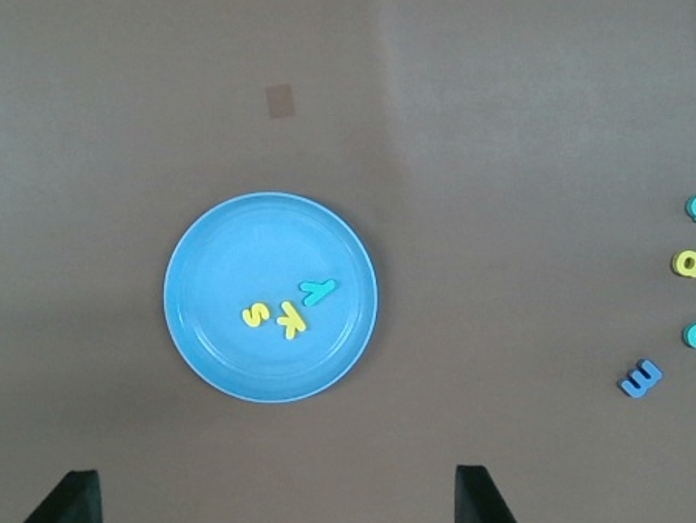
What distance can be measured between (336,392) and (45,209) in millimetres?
331

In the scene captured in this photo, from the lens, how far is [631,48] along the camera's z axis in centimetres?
56.4

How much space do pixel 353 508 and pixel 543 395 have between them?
22.0cm

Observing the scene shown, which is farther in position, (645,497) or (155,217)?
(645,497)

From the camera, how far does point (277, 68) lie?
552 millimetres

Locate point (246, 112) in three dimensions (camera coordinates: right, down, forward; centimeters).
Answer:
(-9.5, -14.0, 55.5)

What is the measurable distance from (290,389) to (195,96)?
0.29m

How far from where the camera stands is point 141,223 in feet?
1.85

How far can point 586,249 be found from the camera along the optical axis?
0.58 metres

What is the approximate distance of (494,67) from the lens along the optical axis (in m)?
0.56

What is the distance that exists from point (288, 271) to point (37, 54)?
310mm

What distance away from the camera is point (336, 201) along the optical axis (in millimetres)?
569

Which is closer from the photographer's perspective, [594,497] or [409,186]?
[409,186]

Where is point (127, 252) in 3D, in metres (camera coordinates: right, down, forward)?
(-0.212, -0.008, 0.565)

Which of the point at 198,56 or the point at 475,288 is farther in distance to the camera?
the point at 475,288

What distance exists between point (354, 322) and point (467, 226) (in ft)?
0.46

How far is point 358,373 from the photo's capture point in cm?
58.9

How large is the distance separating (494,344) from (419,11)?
32.2cm

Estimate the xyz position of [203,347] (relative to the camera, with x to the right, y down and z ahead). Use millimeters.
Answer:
(-138, 82, 567)

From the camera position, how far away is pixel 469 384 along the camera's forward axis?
0.59m

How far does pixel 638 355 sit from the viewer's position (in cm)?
59.8
